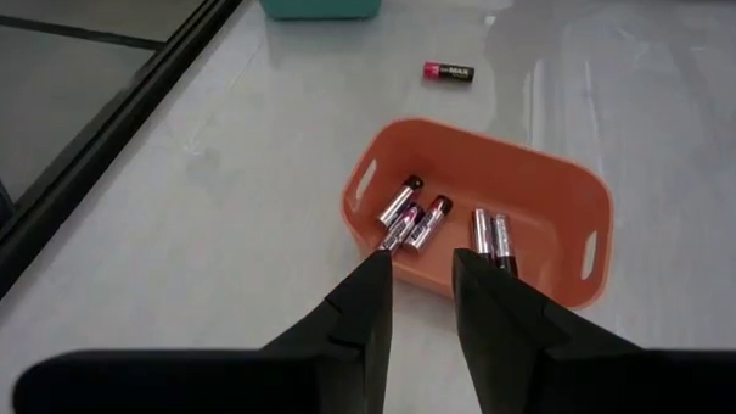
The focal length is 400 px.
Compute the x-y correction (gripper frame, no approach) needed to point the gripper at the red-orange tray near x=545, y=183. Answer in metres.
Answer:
0.099 right; 0.026 down
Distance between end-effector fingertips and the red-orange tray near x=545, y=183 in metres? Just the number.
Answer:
0.188
